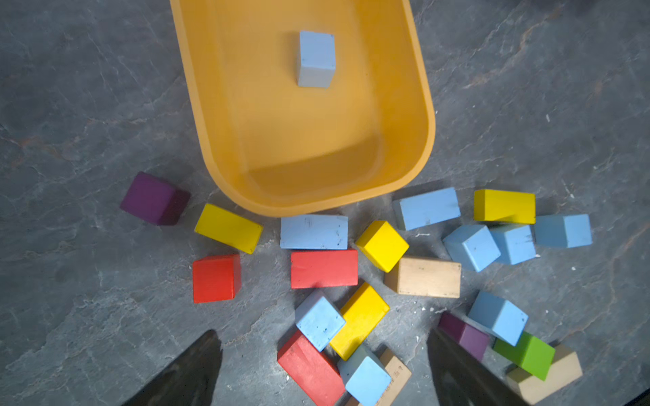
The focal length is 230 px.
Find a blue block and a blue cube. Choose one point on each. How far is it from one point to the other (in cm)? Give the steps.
Blue block: pixel (432, 207), depth ≈ 21.9 cm
Blue cube: pixel (563, 231), depth ≈ 22.8 cm
Difference across the image ≈ 13.8 cm
Depth difference = 22.8 - 21.9 = 0.9 cm
Distance = sqrt(difference across the image^2 + depth difference^2) = sqrt(13.8^2 + 0.9^2) = 13.8 cm
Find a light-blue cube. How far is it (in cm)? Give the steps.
Pixel: (495, 313)
Edges: (490, 332), (507, 300)
Apparent size = sqrt((507 - 490)^2 + (332 - 300)^2) = 36 px
Physical size ≈ 3.2 cm
Depth = focal length * physical size / apparent size = 230 * 3.2 / 36 = 20.4 cm
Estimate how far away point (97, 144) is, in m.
0.191
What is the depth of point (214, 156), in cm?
14.4
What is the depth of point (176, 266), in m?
0.195
